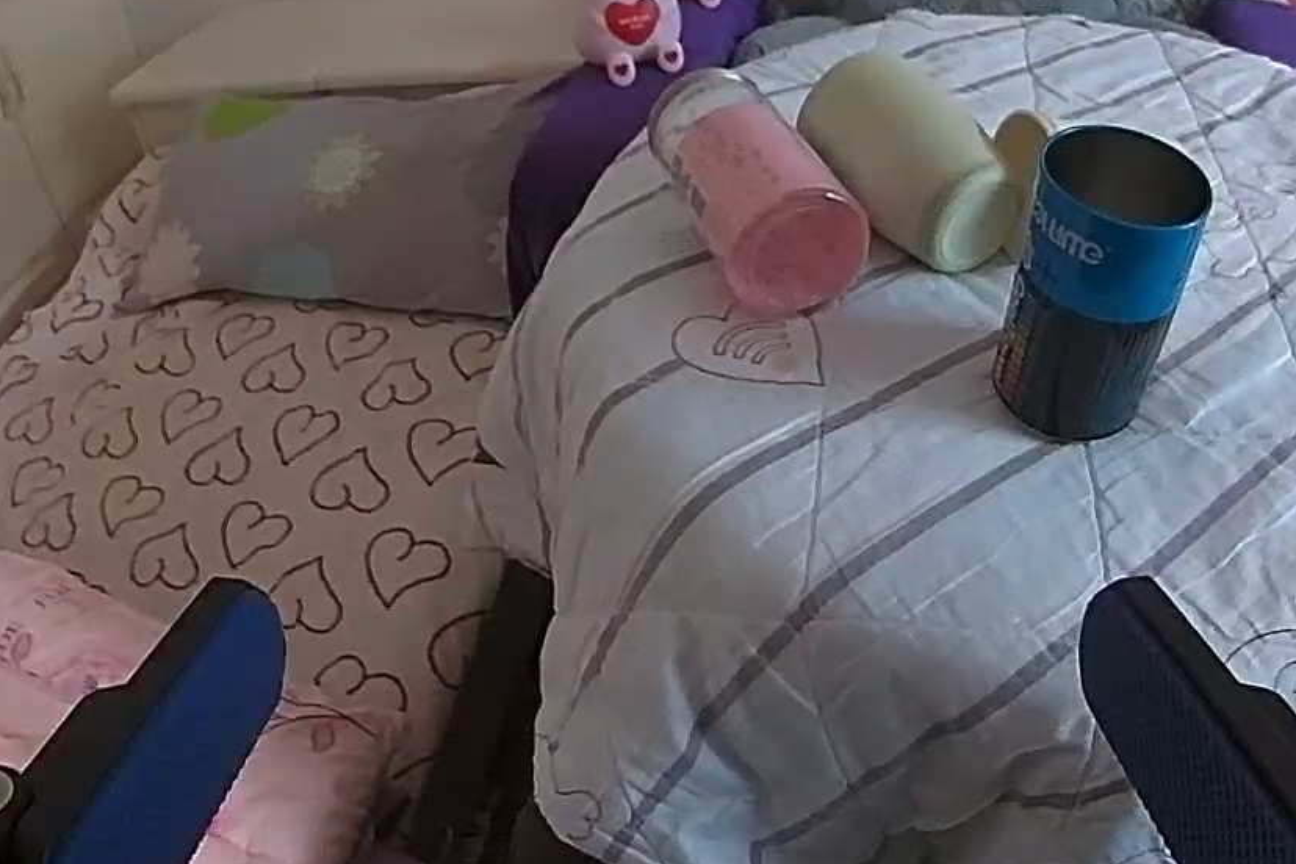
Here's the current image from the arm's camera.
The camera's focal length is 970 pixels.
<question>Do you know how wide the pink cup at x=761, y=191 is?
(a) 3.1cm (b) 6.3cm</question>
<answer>b</answer>
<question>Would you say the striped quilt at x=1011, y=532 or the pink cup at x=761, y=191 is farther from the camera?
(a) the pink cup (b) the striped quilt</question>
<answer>a</answer>
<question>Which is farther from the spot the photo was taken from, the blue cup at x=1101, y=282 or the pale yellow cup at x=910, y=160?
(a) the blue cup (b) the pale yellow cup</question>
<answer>b</answer>
